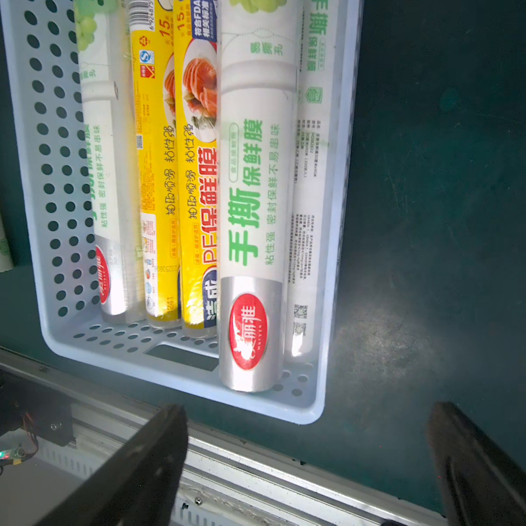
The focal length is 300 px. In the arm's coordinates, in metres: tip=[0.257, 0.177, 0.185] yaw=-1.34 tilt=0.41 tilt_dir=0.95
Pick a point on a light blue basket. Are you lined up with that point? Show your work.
Light blue basket: pixel (159, 356)
Spot straight below the gripper: (362, 286)
Offset right in the picture ~ -0.164 m
Offset up in the picture ~ -0.055 m
Picture right, in the arm's axes = (cos(yaw), sin(yaw)) = (cos(-1.34), sin(-1.34)) = (0.229, -0.973)
Picture up, in the arm's axes = (-sin(yaw), cos(yaw)) = (0.973, 0.229)
Move = offset right * picture right + offset up * picture up = -0.164 * (0.229, -0.973) + (-0.055) * (0.973, 0.229) = (-0.091, 0.147) m
New position = tip + move = (0.257, 0.177) + (-0.091, 0.147) = (0.166, 0.324) m
Length of the move = sqrt((-0.091)**2 + 0.147**2) = 0.173 m
Lined up (within 0.02 m)? 0.173 >= 0.02, so no
